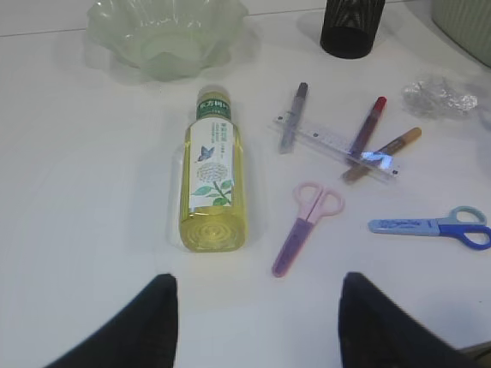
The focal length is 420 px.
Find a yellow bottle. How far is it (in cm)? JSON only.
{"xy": [212, 210], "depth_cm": 36.5}
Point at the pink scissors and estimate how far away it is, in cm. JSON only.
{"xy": [314, 210], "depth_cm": 44.2}
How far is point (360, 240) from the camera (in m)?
0.422
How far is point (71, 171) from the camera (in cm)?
47.3
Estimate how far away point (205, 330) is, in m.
0.361
